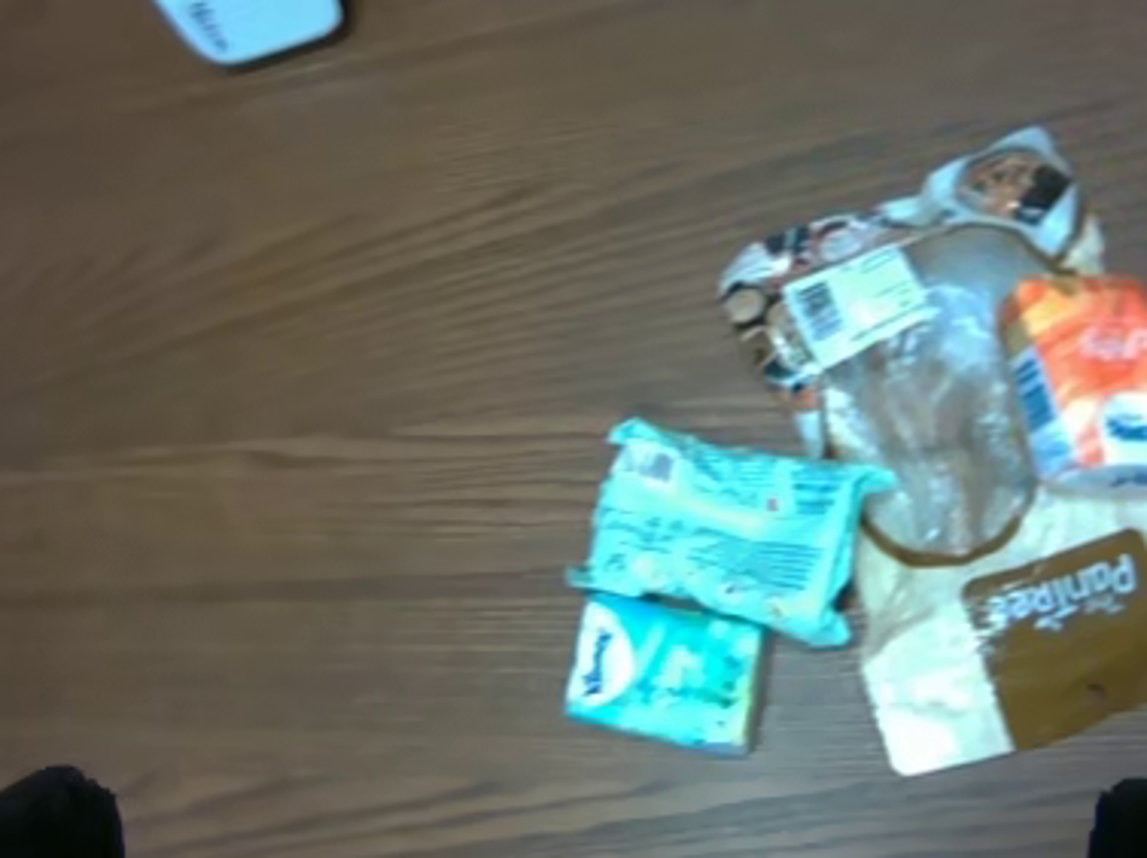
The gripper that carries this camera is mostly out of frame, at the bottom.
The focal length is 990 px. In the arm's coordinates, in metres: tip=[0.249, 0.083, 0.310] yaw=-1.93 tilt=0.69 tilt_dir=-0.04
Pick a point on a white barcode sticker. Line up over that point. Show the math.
White barcode sticker: at (853, 299)
Going straight down, the gripper lands at: (826, 719)
Gap right in the image ≈ 0.019 m
Gap up in the image ≈ 0.164 m
Image right, in the arm's axes = (cos(yaw), sin(yaw)) = (cos(-1.93), sin(-1.93)) = (-0.352, -0.936)
Image up, in the arm's axes = (-sin(yaw), cos(yaw)) = (0.936, -0.352)
Move = gap right × image right + gap up × image up = 0.019 × (-0.352, -0.936) + 0.164 × (0.936, -0.352) = (0.147, -0.076) m
Goal = tip + move = (0.249, 0.083) + (0.147, -0.076) = (0.396, 0.007) m
Distance to move = √(0.147² + (-0.076)²) = 0.165 m
Already lined up (within 0.02 m)? 0.165 ≥ 0.02, so no
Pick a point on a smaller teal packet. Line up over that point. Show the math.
Smaller teal packet: at (670, 670)
Going straight down, the gripper lands at: (826, 719)
Gap right in the image ≈ -0.058 m
Gap up in the image ≈ 0.019 m
Image right, in the arm's axes = (cos(yaw), sin(yaw)) = (cos(-1.93), sin(-1.93)) = (-0.352, -0.936)
Image up, in the arm's axes = (-sin(yaw), cos(yaw)) = (0.936, -0.352)
Move = gap right × image right + gap up × image up = -0.058 × (-0.352, -0.936) + 0.019 × (0.936, -0.352) = (0.038, 0.048) m
Goal = tip + move = (0.249, 0.083) + (0.038, 0.048) = (0.287, 0.131) m
Distance to move = √(0.038² + 0.048²) = 0.061 m
Already lined up (within 0.02 m)? 0.061 ≥ 0.02, so no
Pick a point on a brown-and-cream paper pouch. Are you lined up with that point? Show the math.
Brown-and-cream paper pouch: at (1078, 628)
Going straight down, the gripper lands at: (826, 719)
Gap right in the image ≈ 0.093 m
Gap up in the image ≈ 0.034 m
Image right, in the arm's axes = (cos(yaw), sin(yaw)) = (cos(-1.93), sin(-1.93)) = (-0.352, -0.936)
Image up, in the arm's axes = (-sin(yaw), cos(yaw)) = (0.936, -0.352)
Move = gap right × image right + gap up × image up = 0.093 × (-0.352, -0.936) + 0.034 × (0.936, -0.352) = (-0.001, -0.099) m
Goal = tip + move = (0.249, 0.083) + (-0.001, -0.099) = (0.248, -0.016) m
Distance to move = √((-0.001)² + (-0.099)²) = 0.099 m
Lined up (within 0.02 m)? 0.099 ≥ 0.02, so no
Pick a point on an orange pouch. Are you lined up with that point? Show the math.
Orange pouch: at (1102, 381)
Going straight down, the gripper lands at: (826, 719)
Gap right in the image ≈ 0.103 m
Gap up in the image ≈ 0.117 m
Image right, in the arm's axes = (cos(yaw), sin(yaw)) = (cos(-1.93), sin(-1.93)) = (-0.352, -0.936)
Image up, in the arm's axes = (-sin(yaw), cos(yaw)) = (0.936, -0.352)
Move = gap right × image right + gap up × image up = 0.103 × (-0.352, -0.936) + 0.117 × (0.936, -0.352) = (0.073, -0.138) m
Goal = tip + move = (0.249, 0.083) + (0.073, -0.138) = (0.322, -0.055) m
Distance to move = √(0.073² + (-0.138)²) = 0.156 m
Lined up (within 0.02 m)? 0.156 ≥ 0.02, so no
